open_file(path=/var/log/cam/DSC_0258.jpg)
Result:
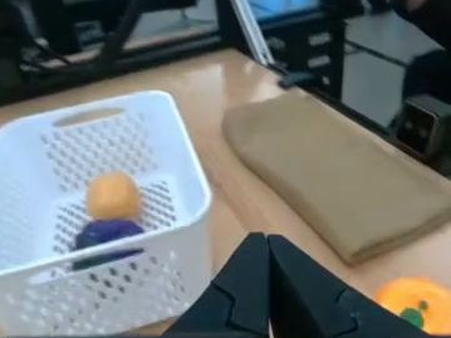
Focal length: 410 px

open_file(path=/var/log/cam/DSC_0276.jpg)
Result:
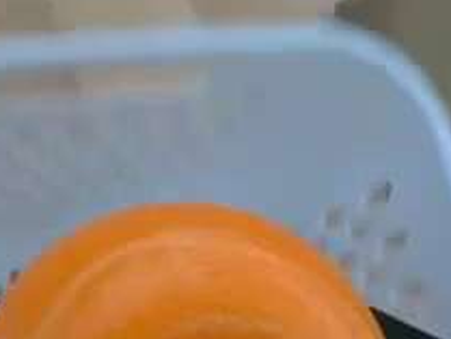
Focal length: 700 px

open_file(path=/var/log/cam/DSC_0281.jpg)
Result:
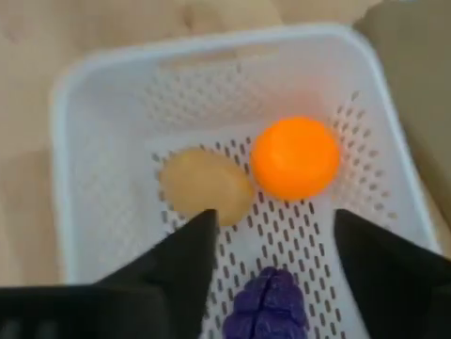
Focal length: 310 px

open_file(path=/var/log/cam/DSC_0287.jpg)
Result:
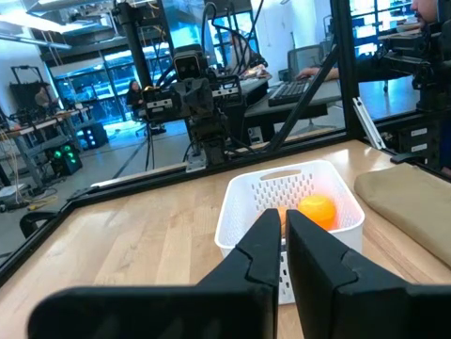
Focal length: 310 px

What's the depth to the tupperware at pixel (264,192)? 0.464 m
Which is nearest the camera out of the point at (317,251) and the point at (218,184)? the point at (317,251)
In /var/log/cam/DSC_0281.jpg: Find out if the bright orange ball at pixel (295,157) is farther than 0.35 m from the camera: no
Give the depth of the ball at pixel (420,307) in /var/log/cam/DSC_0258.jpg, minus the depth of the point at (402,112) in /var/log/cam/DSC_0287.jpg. -0.609 m
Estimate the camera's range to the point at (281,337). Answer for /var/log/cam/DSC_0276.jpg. 0.074 m
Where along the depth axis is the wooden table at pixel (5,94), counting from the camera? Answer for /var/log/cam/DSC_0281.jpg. 0.220 m
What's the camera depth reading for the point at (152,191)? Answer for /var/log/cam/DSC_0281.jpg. 0.200 m
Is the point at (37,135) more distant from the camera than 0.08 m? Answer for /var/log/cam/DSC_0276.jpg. yes
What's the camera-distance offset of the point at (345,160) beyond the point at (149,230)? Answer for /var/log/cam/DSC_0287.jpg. 0.085 m
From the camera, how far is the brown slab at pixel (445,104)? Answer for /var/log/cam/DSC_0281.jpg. 0.207 m
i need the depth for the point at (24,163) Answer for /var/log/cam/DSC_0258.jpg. 0.361 m
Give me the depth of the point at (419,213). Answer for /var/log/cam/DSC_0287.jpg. 0.386 m
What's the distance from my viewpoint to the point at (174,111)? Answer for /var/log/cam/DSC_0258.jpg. 0.334 m
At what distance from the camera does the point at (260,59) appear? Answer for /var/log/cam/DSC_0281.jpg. 0.157 m
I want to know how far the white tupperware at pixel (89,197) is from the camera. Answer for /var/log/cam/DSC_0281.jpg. 0.137 m
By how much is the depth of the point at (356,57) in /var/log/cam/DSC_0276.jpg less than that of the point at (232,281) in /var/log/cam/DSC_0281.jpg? 0.042 m
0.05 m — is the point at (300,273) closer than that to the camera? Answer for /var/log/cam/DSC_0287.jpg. no
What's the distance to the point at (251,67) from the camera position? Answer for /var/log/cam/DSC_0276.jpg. 0.148 m
